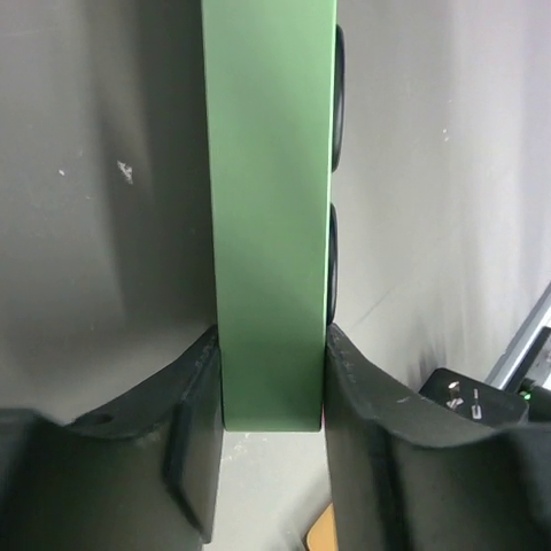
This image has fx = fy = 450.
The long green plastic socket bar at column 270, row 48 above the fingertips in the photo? yes
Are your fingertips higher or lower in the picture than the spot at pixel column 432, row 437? higher
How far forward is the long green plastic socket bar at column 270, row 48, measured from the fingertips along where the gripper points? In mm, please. 19 millimeters
